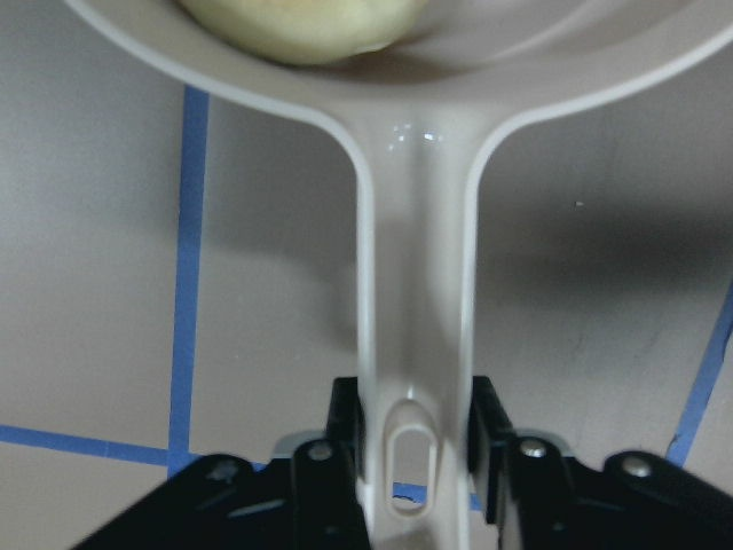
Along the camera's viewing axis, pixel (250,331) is 23.8cm out.
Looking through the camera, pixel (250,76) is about 15.8cm away.
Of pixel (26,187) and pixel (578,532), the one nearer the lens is pixel (578,532).
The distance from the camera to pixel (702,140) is 21.2cm.
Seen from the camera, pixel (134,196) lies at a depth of 22.2cm.
